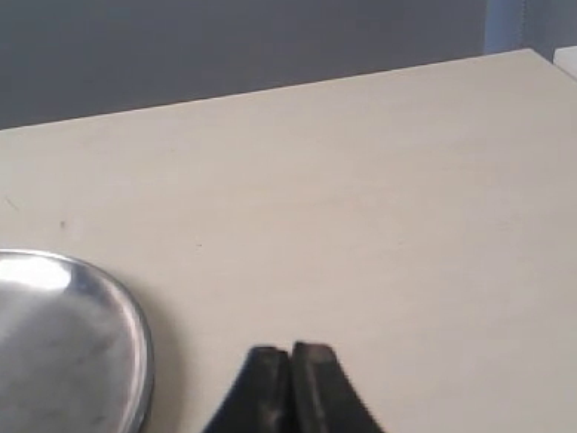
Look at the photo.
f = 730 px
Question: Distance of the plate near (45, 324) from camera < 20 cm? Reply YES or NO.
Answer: NO

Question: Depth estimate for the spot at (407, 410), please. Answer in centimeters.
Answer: Roughly 34.3 cm

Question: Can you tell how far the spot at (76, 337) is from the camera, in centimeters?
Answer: Roughly 40.3 cm

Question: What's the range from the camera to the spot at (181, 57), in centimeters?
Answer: Roughly 86.6 cm

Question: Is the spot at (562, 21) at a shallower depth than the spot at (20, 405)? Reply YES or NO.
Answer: NO

